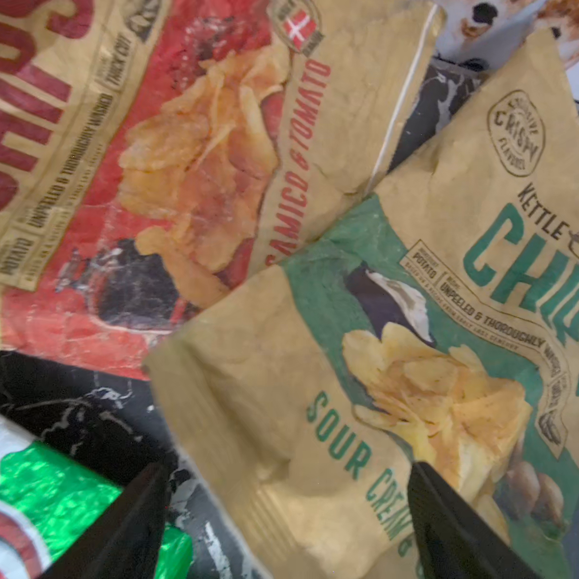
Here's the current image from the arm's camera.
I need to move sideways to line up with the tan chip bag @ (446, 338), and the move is 7.5cm to the right.
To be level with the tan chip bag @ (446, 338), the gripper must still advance 6.9cm.
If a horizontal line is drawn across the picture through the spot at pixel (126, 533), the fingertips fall above it.
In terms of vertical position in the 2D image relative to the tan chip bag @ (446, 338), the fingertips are further down.
